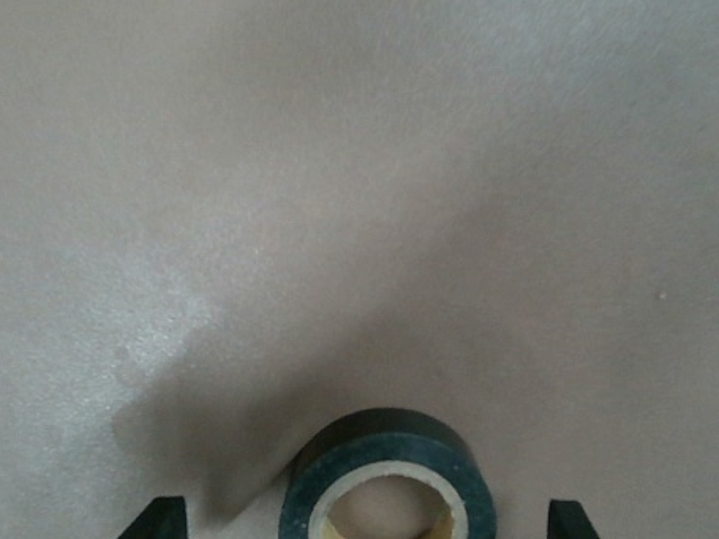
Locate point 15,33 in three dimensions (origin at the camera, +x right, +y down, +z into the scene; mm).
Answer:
(-77, -53, 147)

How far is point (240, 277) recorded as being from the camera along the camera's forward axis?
0.152 metres

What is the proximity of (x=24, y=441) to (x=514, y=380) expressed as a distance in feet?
0.409

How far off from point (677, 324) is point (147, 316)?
0.135 m

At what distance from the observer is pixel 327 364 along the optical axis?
15.5 cm

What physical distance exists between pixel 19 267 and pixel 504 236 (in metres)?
0.117

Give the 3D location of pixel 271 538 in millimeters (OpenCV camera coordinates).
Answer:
(-23, 71, 160)

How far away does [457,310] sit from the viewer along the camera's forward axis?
0.154m

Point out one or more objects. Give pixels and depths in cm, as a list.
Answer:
- tape roll (387, 519): 15.9 cm

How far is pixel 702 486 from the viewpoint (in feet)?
0.523

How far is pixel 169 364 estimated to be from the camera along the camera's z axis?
0.507ft

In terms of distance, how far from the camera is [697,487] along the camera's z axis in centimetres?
16.0

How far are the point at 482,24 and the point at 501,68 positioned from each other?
11 millimetres

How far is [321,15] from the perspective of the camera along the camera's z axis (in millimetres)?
147

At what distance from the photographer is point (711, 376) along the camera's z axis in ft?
0.513
